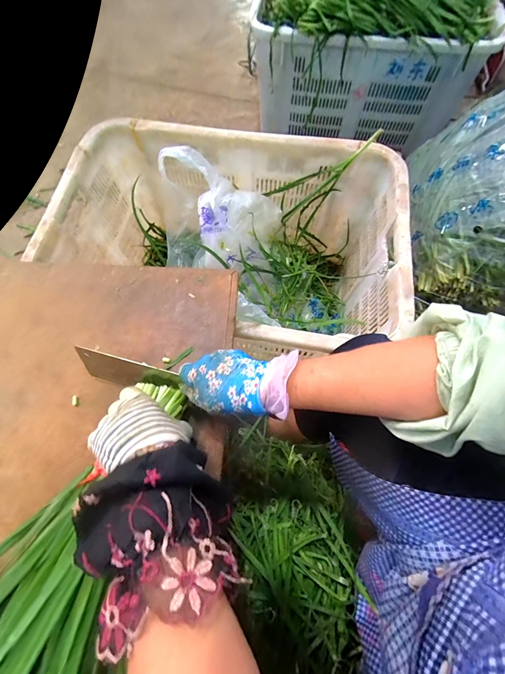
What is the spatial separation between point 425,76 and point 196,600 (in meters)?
1.149

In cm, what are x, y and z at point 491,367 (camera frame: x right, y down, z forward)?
(17.9, 2.3, 22.7)

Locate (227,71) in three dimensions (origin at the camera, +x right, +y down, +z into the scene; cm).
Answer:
(-10.2, -106.6, 121.7)

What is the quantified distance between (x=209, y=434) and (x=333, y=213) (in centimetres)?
63.4

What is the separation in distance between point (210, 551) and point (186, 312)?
31.6 cm

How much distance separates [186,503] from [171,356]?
226 millimetres

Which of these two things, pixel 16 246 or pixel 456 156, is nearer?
pixel 456 156

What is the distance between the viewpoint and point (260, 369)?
32.6cm

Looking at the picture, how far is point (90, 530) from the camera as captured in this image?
0.270 metres

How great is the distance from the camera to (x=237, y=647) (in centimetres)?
19.7

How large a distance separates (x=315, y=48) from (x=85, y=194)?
668 millimetres

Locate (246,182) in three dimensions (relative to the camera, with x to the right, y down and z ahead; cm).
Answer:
(-1.5, -36.8, 72.4)

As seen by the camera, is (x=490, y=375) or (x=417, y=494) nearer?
(x=490, y=375)

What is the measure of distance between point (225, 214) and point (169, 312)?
264 mm

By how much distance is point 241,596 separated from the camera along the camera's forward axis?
18.39 inches

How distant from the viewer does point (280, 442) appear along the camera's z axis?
65.8cm

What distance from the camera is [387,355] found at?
0.281 m

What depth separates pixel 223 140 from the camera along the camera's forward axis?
2.060ft

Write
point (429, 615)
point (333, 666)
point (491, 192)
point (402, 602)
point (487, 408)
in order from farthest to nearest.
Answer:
point (491, 192)
point (333, 666)
point (402, 602)
point (429, 615)
point (487, 408)

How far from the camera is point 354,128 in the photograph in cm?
94.2

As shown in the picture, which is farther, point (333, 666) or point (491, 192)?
point (491, 192)

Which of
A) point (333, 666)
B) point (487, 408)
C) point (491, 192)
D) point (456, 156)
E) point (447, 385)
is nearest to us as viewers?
point (487, 408)

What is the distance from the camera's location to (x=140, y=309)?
0.473 metres
